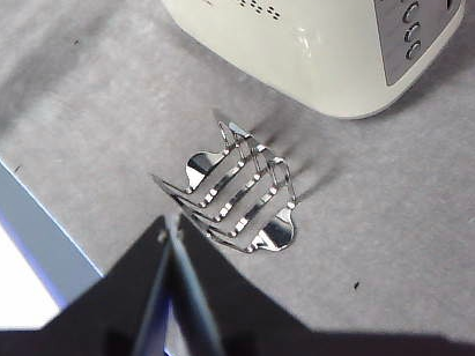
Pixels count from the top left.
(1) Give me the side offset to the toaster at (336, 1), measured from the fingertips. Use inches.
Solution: Right 3.5 inches.
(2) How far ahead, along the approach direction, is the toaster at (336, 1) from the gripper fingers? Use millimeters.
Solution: About 185 millimeters.
